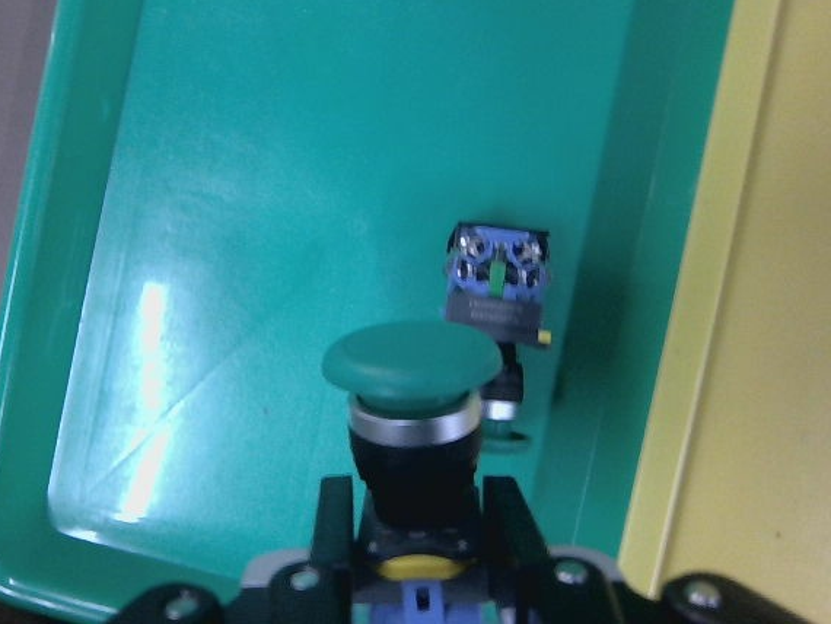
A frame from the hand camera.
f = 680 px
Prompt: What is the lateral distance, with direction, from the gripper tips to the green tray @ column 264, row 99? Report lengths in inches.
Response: 2.1 inches to the left

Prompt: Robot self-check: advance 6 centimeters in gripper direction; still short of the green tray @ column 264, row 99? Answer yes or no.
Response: Yes

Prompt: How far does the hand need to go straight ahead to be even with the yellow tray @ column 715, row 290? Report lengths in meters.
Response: 0.073 meters

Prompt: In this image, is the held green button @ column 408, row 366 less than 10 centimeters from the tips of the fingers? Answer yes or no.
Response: Yes

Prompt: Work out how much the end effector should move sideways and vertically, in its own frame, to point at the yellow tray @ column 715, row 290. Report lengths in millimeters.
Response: 105 millimeters to the right, 44 millimeters up

